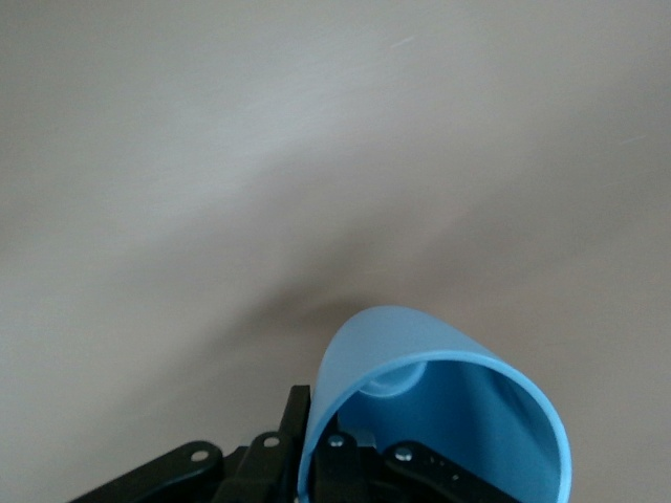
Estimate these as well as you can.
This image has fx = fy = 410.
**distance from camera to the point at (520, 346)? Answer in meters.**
0.315

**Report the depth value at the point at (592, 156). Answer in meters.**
0.288

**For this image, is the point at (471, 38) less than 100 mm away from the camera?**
no

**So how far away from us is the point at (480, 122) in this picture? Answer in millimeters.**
274

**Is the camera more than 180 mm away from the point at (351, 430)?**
no

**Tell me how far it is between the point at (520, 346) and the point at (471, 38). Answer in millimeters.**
225

